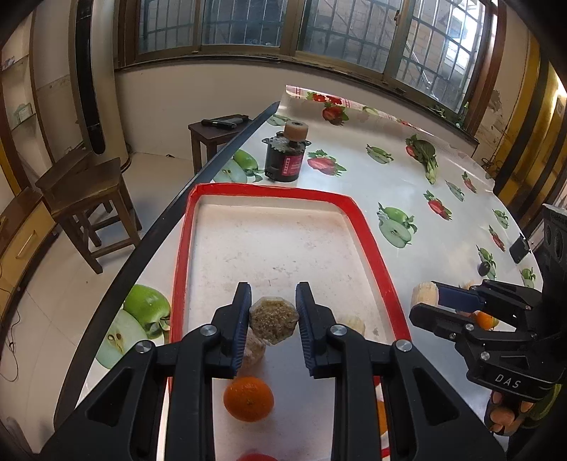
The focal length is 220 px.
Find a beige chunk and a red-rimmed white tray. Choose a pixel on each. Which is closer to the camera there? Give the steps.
Beige chunk: pixel (274, 317), depth ≈ 10.3 cm
Red-rimmed white tray: pixel (270, 237), depth ≈ 24.2 cm
Comparison: 10.3 < 24.2
Answer: beige chunk
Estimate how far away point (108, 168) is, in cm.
75.0
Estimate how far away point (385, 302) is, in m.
0.200
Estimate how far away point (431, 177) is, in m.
0.431
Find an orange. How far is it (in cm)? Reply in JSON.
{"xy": [248, 399], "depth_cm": 11.4}
